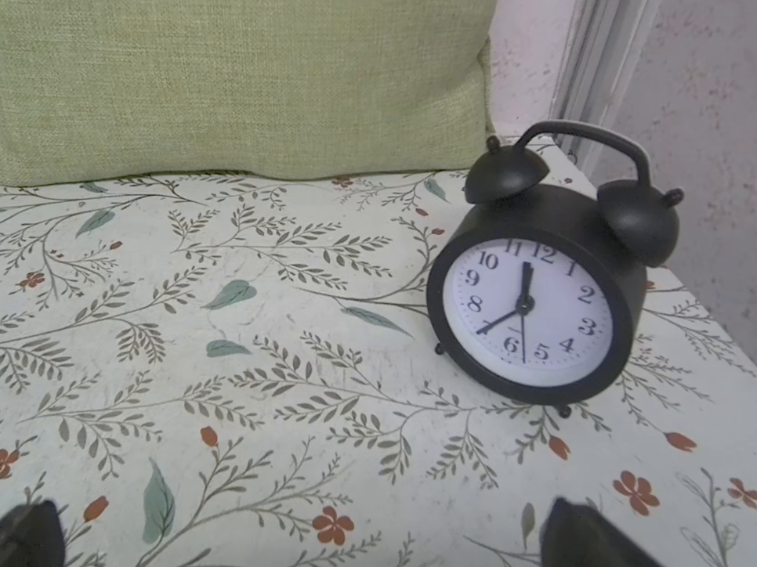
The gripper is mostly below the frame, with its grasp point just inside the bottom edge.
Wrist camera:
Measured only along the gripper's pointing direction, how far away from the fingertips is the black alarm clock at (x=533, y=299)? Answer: 5.2 in
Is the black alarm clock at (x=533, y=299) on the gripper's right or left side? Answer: right
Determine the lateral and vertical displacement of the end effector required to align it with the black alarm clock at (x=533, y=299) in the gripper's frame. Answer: right 3.9 in / down 1.4 in
